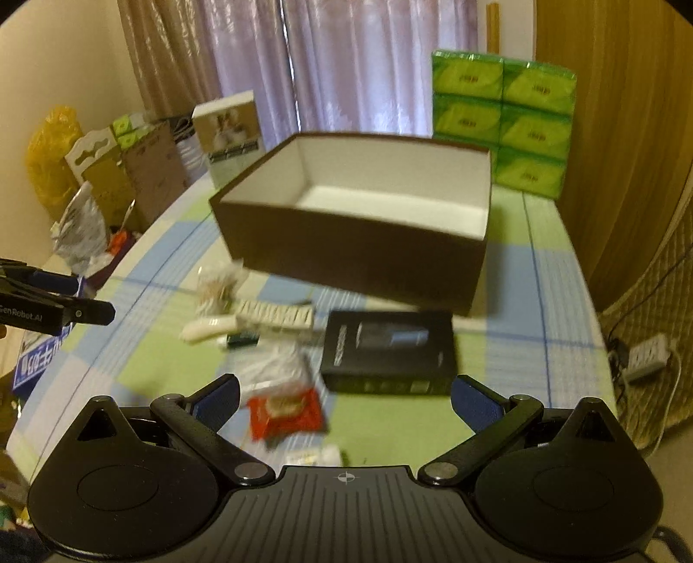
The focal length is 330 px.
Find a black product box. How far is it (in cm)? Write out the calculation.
Location: (383, 352)
Endpoints: (323, 351), (455, 353)
Size in the image = √((455 − 323)² + (353 − 351)²) = 132 px
Physical size ≈ 12.3 cm
Distance from the camera = focal length × physical size / size in the image = 330 × 12.3 / 132 = 30.8 cm
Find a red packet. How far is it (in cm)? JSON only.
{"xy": [297, 413], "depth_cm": 28.3}
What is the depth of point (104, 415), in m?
0.067
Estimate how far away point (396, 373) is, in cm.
28.0
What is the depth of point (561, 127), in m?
0.402
